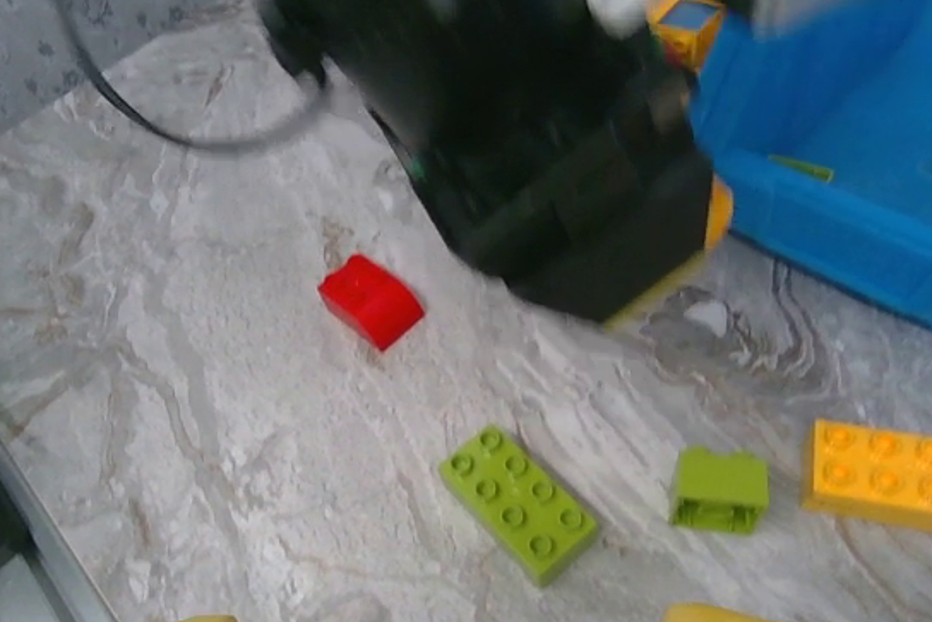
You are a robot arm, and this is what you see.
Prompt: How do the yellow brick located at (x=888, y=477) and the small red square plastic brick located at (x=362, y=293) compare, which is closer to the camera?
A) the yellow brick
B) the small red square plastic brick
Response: A) the yellow brick

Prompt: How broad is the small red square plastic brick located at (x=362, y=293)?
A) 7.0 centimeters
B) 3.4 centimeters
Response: B) 3.4 centimeters

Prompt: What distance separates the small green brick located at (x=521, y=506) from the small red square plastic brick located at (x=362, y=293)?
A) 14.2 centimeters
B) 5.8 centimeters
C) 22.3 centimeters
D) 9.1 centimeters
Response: A) 14.2 centimeters

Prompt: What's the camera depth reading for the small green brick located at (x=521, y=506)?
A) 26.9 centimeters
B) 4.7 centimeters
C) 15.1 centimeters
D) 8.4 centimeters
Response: A) 26.9 centimeters

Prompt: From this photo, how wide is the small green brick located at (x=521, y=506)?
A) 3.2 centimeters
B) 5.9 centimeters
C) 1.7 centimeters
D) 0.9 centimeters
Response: A) 3.2 centimeters

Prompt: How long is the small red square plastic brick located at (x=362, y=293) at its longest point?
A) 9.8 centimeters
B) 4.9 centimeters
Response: B) 4.9 centimeters

